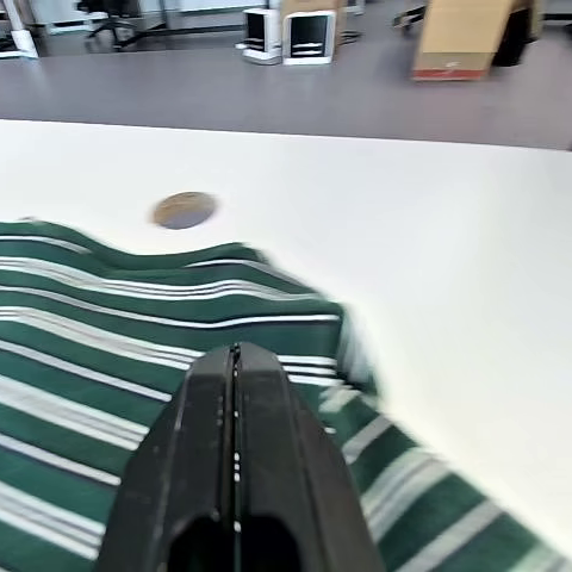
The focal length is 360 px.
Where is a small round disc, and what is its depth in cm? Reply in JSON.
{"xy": [182, 211], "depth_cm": 27.6}
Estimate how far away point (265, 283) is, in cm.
20.5
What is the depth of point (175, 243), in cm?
24.6
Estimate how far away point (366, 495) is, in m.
0.130
